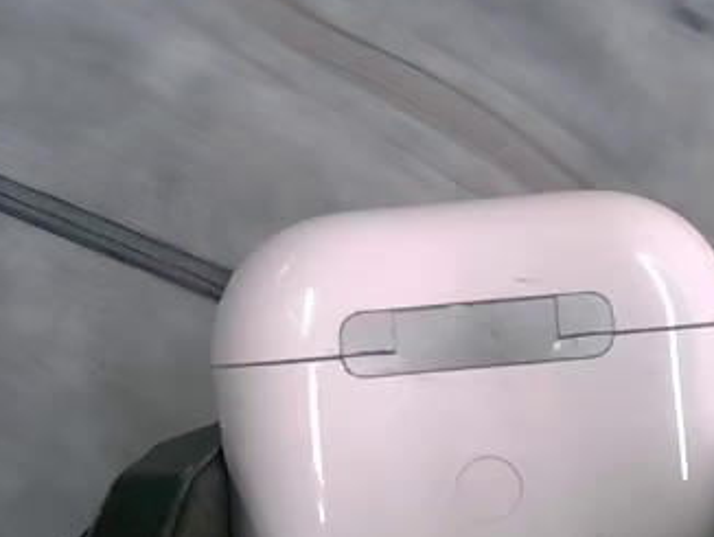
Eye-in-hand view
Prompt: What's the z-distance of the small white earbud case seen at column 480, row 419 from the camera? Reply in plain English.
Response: That's 8 cm.

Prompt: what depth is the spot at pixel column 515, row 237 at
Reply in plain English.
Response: I'd say 9 cm.

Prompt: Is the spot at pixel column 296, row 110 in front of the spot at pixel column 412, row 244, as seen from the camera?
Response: Nope.

